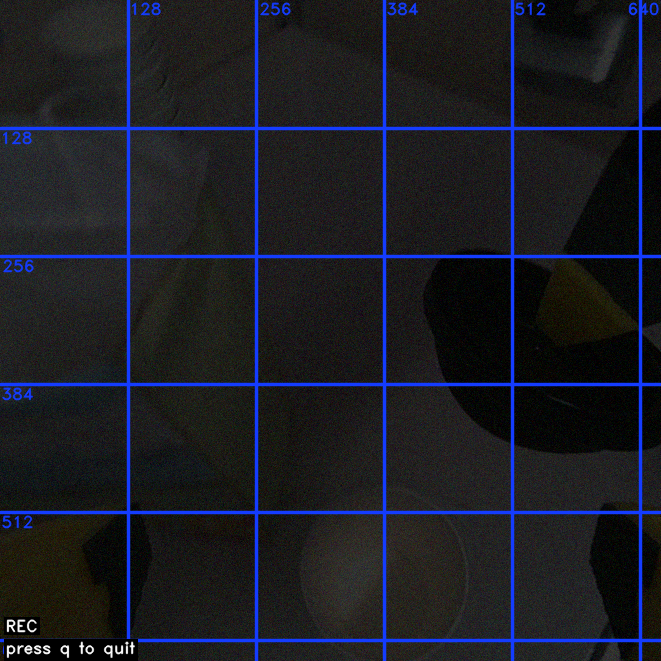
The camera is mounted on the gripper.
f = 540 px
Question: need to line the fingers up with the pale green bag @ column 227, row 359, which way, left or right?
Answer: left

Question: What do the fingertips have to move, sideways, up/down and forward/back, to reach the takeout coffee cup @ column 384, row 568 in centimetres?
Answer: right 1.5 centimetres, down 24.5 centimetres and forward 20.2 centimetres

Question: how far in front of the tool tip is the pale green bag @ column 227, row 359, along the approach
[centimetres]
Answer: around 16.1 centimetres

